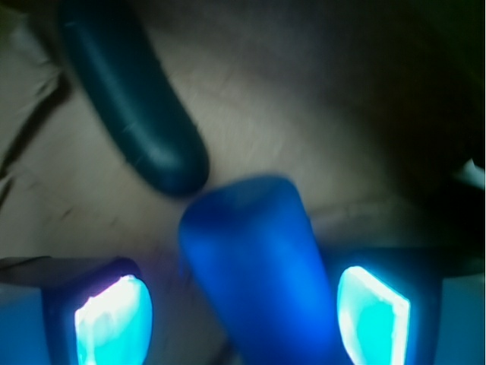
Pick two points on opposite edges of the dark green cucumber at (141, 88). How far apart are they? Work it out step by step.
Physical size ≈ 2.4 cm
Endpoints: (97, 112), (166, 76)
Size in the image = √((166 - 97)² + (112 - 76)²) = 78 px
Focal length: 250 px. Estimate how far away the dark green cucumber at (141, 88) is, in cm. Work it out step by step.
Distance = focal length · physical size / size in the image = 250 · 2.4 / 78 = 7.7 cm
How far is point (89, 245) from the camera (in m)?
0.090
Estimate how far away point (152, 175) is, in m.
0.075
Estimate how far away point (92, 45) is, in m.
0.069
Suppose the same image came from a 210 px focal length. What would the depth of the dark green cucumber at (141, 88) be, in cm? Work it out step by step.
Distance = focal length · physical size / size in the image = 210 · 2.4 / 78 = 6.5 cm
